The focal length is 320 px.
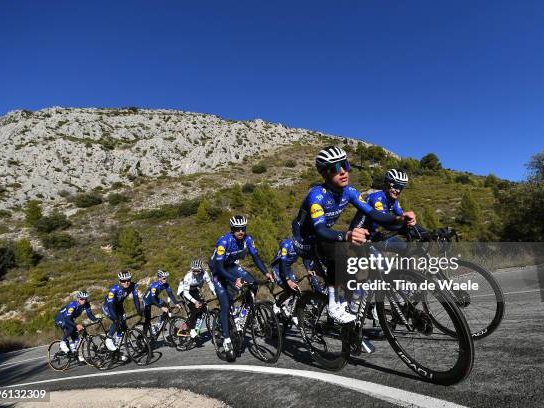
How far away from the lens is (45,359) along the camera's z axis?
12.2 m

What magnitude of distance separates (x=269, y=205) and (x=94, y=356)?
3577cm

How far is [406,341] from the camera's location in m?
3.67

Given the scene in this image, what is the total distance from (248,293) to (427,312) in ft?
12.3

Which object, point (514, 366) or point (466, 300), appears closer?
point (514, 366)

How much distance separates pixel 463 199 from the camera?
3619 cm

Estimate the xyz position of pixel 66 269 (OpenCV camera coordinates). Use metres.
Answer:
(-23.09, 7.38, 36.67)

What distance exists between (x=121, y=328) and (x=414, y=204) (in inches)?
1794

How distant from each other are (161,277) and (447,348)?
8.65m

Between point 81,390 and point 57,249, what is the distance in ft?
148

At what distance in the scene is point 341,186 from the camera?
3.96 meters

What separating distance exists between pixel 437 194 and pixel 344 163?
185 ft

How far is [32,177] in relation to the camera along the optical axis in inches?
2861

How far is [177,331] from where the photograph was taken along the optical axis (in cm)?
940

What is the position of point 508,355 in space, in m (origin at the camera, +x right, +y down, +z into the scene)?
(2.43, 1.55, 3.22)

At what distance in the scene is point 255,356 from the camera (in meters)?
5.87

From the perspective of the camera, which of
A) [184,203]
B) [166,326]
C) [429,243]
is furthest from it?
[184,203]

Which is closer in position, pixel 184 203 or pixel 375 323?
pixel 375 323

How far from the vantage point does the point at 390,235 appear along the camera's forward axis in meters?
3.52

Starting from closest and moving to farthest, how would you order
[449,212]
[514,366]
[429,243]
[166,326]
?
1. [514,366]
2. [429,243]
3. [166,326]
4. [449,212]

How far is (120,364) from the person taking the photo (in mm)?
9152

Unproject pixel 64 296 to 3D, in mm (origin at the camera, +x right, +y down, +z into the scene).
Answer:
(-18151, 8114, 28559)

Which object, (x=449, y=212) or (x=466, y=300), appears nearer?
(x=466, y=300)
